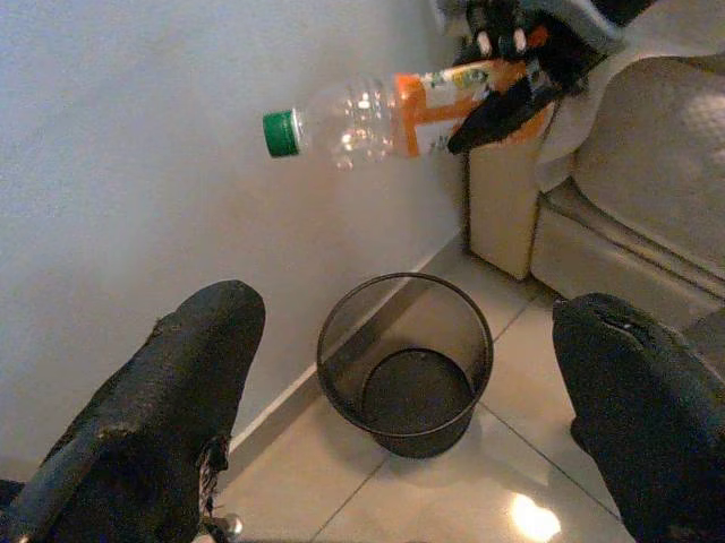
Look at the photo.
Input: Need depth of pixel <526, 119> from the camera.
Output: Roughly 0.290 metres from the viewpoint.
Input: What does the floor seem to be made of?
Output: Shiny, light-coloured tiles
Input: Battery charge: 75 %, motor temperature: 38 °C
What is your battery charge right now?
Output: 75 %
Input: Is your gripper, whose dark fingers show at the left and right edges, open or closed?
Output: Your gripper is open.
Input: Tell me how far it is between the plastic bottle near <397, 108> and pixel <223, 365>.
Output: Best guess: 0.249 metres.
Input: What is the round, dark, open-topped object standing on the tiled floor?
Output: It is a mesh wastebasket.
